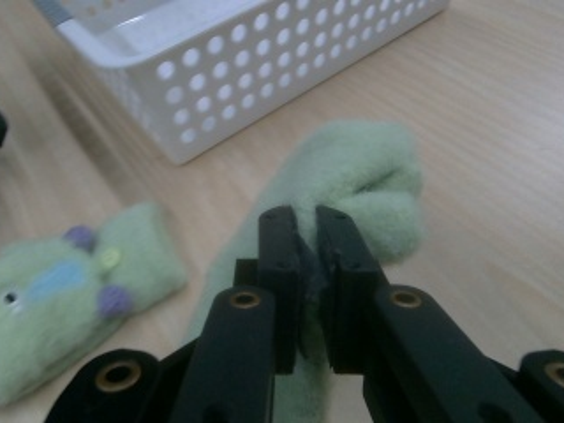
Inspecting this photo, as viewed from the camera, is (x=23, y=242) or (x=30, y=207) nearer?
(x=23, y=242)

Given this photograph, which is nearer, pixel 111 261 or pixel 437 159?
pixel 111 261

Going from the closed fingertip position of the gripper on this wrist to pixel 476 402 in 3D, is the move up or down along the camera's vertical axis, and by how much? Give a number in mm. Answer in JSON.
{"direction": "down", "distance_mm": 16}

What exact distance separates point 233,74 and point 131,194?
96 millimetres

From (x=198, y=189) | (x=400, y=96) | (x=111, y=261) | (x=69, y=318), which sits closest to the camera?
(x=69, y=318)

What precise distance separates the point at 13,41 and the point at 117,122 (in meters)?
0.18

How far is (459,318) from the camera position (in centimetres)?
18.0

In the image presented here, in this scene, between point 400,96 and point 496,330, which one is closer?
point 496,330

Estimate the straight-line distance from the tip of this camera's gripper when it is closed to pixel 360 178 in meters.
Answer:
0.03

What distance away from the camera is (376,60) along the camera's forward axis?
289mm

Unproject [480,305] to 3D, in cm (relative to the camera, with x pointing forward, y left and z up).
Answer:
(18.3, -9.3, -4.4)

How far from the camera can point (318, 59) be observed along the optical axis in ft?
0.84

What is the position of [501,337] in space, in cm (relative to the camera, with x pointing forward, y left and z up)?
(17.5, -9.8, -5.6)

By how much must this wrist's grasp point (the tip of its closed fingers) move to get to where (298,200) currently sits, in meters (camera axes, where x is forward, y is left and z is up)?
(-0.015, 0.000, 0.009)

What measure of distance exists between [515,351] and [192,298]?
0.15 metres

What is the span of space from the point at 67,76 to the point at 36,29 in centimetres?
9.7

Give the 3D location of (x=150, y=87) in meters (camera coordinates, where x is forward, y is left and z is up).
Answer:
(0.187, 0.065, 0.062)

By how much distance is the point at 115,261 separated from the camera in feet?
0.62

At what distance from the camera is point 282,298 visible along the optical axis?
0.07 m

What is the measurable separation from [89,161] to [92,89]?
0.08m

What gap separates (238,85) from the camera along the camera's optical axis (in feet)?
0.74

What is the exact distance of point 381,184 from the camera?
0.10 metres

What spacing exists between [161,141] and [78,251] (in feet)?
0.26

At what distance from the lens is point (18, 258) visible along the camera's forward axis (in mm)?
182

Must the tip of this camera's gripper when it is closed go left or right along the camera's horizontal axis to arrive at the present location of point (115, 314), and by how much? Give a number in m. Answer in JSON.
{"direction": "left", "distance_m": 0.082}

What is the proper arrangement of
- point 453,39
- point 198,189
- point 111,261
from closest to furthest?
point 111,261, point 198,189, point 453,39

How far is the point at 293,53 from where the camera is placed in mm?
236
